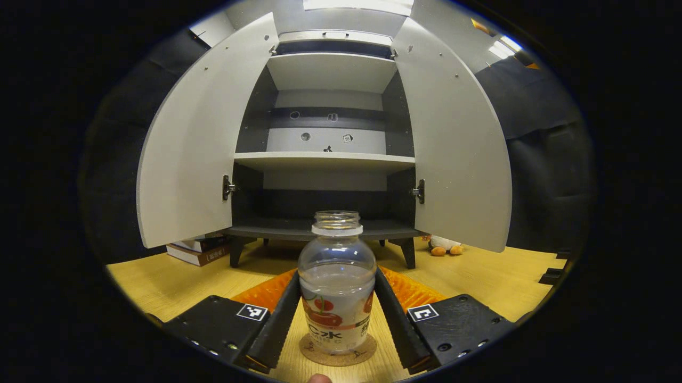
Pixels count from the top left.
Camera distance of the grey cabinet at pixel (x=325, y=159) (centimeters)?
Roughly 38.2 centimeters
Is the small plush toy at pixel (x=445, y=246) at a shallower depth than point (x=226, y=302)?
No
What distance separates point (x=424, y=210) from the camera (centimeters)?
Roughly 34.9 centimeters
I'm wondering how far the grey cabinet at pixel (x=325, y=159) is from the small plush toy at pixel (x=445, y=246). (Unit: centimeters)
Roughly 47.8 centimeters
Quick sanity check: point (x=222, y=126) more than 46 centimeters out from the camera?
No
